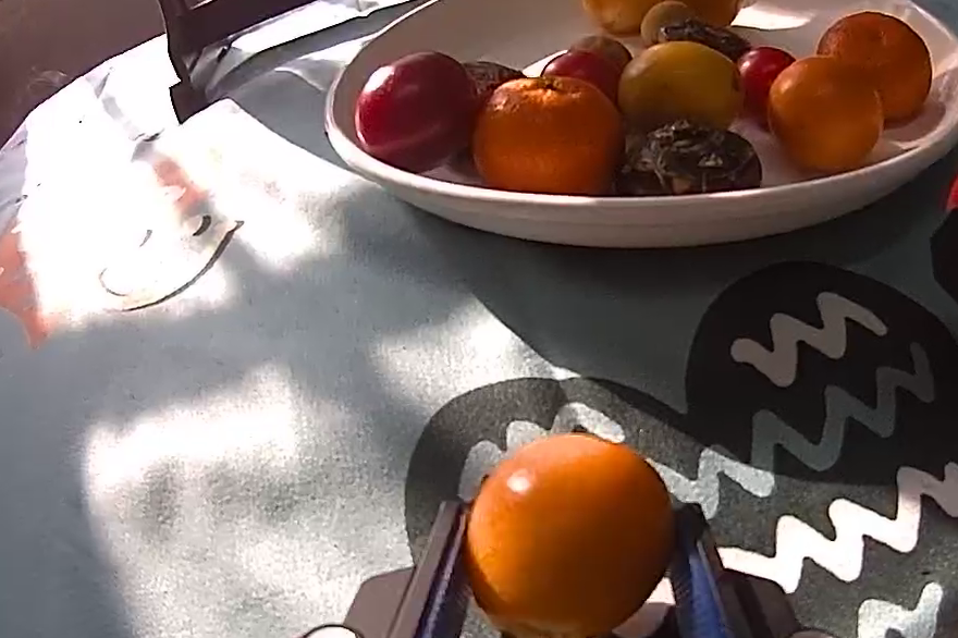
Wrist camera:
1. Which side of the small orange fruit @ x=570, y=525, right or left from the camera's view, can a gripper come in from sideways with no risk of bumping the red fruit @ x=419, y=102?
right
2. If someone meant to list the red fruit @ x=419, y=102 and the small orange fruit @ x=570, y=525 from left to right but mistakenly went right to left, which would they name first, the red fruit @ x=419, y=102 or the small orange fruit @ x=570, y=525?
the small orange fruit
3. If I poke the light blue cloth @ x=172, y=486 on its right side, will it slide toward the centre of the photo?
no
4. Moving the light blue cloth @ x=172, y=486 the least distance sideways to touch a side border, which border, left or right, would it touch?
left
